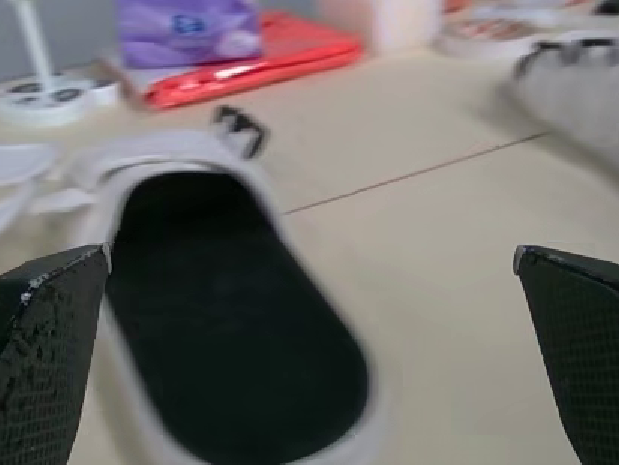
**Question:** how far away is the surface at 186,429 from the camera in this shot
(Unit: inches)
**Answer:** That's 7.0 inches.

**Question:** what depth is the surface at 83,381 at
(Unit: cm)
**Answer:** Depth: 8.7 centimeters.

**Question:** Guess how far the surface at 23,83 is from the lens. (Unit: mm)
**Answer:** 519 millimeters, roughly.

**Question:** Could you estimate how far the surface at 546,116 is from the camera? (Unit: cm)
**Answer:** 39.3 centimeters from the camera.

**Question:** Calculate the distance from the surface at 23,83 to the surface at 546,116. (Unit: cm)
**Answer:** 43.8 centimeters

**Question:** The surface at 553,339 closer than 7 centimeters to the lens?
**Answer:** no

